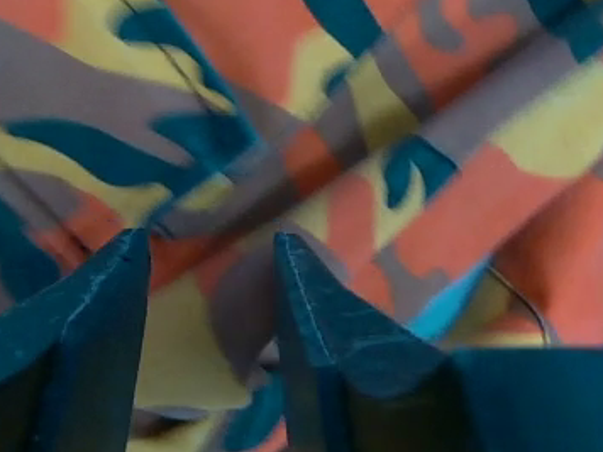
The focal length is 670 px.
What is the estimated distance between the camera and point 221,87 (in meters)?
0.177

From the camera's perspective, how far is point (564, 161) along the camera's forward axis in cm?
21.3

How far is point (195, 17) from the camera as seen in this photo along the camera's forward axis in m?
0.169

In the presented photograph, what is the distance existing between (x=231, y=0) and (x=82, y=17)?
0.039 m

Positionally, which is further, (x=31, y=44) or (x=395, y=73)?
(x=395, y=73)

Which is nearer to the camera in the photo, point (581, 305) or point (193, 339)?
point (193, 339)

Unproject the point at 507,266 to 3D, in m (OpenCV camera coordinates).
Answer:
(0.068, 0.013, 0.232)

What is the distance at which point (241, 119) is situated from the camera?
0.182m

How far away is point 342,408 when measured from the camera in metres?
0.062

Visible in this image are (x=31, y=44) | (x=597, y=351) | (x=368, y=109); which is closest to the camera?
(x=597, y=351)

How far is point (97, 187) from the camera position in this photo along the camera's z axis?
0.171m

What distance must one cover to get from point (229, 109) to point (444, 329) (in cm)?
10.2

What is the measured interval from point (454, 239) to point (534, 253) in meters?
0.041

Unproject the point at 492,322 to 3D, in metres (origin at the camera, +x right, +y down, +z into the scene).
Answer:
(0.062, 0.031, 0.229)

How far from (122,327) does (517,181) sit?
0.134 meters

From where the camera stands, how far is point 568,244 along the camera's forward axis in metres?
0.232

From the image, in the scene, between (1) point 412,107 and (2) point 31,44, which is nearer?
(2) point 31,44

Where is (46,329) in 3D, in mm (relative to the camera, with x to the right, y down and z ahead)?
(-35, 14, 88)

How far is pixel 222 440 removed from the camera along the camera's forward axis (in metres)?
0.188

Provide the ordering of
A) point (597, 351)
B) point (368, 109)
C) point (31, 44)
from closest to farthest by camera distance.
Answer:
point (597, 351)
point (31, 44)
point (368, 109)

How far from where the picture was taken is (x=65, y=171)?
0.167 metres
